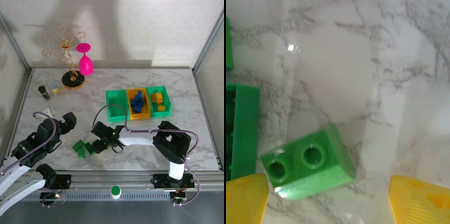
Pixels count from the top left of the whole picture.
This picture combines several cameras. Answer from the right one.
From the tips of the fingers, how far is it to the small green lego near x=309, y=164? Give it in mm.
29 mm
